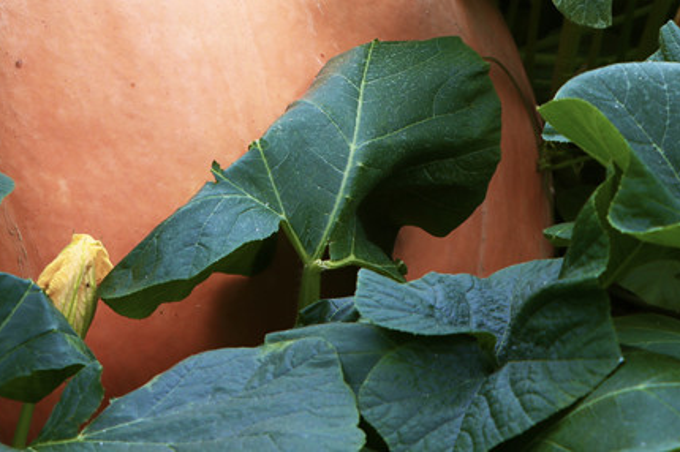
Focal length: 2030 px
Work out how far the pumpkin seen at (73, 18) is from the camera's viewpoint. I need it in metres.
The depth is 1.5 m.
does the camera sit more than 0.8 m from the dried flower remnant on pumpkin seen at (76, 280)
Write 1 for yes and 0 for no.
1
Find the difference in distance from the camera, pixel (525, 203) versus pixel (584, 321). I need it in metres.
Estimated 0.4 m.
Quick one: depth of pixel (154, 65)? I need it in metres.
Roughly 1.5 m.
